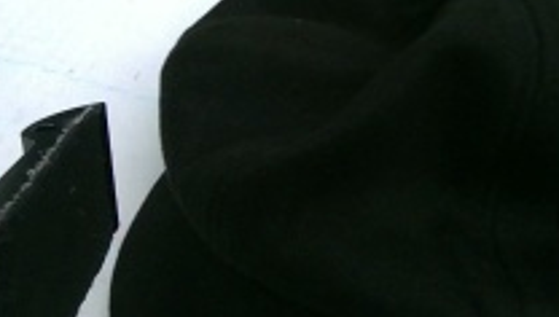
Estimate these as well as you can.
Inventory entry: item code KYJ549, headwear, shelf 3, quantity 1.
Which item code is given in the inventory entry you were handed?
KYJ549

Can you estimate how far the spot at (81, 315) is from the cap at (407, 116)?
about 15.0 centimeters

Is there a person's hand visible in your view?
No, there isn't.

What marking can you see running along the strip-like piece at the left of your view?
A pale, uneven line runs along it near its upper edge.

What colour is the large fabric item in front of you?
Black

